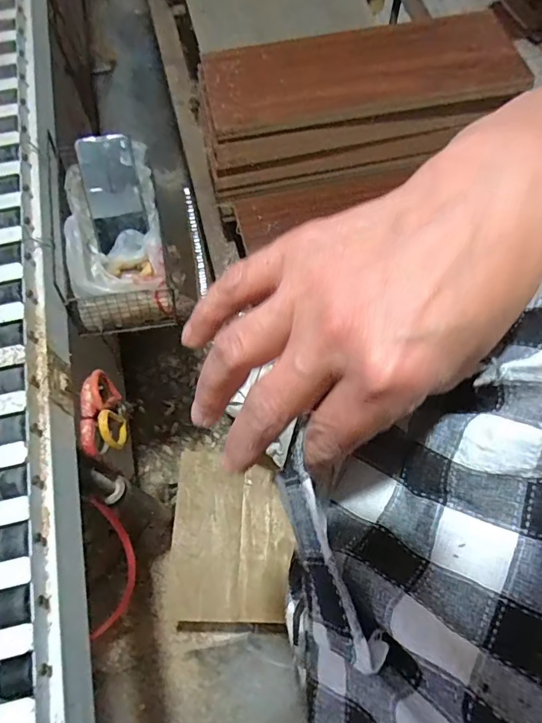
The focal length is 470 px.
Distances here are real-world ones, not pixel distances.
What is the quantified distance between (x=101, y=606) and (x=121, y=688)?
0.758ft

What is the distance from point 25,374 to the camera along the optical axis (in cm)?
45.6

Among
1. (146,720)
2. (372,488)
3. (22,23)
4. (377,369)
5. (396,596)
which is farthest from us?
(146,720)

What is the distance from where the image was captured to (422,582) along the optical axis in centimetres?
18.8

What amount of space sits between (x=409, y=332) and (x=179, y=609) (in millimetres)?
977

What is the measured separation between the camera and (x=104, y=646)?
3.738 ft

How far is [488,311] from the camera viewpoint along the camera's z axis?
6.11 inches

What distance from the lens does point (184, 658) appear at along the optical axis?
3.783 ft

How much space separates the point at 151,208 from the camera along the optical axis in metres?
0.704

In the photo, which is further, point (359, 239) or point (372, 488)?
point (372, 488)

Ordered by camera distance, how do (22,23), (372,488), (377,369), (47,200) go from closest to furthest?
(377,369) → (372,488) → (47,200) → (22,23)

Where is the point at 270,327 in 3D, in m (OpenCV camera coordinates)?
(0.000, -0.012, 0.170)

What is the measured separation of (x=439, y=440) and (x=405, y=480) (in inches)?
1.17

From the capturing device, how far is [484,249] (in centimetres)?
16.0

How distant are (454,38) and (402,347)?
2.610ft

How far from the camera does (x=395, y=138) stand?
737mm

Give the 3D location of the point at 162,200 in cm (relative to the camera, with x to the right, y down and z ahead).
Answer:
(-37.9, -56.5, 164.7)

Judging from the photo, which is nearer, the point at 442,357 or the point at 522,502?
the point at 442,357

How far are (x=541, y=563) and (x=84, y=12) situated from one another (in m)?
2.244

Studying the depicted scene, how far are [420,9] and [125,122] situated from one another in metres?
1.114

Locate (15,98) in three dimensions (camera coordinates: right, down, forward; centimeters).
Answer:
(-32.8, -33.8, 60.5)

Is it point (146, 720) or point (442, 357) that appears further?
point (146, 720)

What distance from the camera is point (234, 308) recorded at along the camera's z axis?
18.6cm
